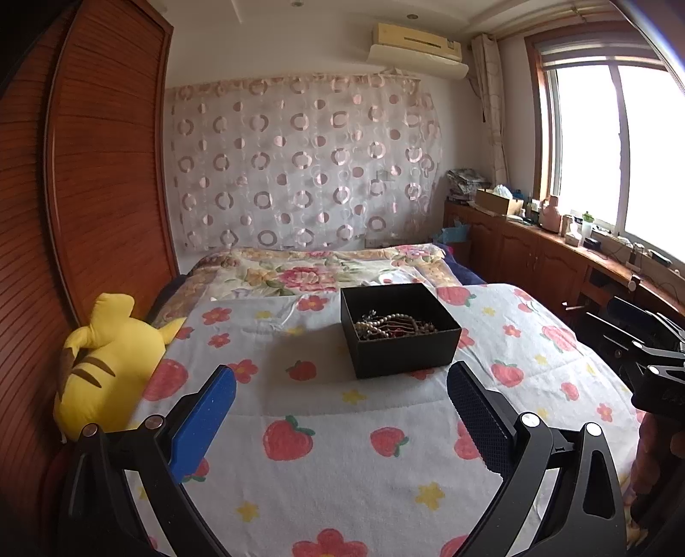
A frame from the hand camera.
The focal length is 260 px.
In this photo, of pixel <420, 223> and pixel <368, 135>, the one closer to the camera is pixel <368, 135>.
Measured from the camera, the closer of pixel <281, 477> and pixel <351, 261> is pixel <281, 477>.
Seen from the camera, pixel <178, 125> lies at a depth of 1.52 m.
From the viewpoint of this photo, pixel <500, 180> is 1.78 m away.
A straight line from pixel <368, 135> to pixel <178, 125> would be 1.58 m long.
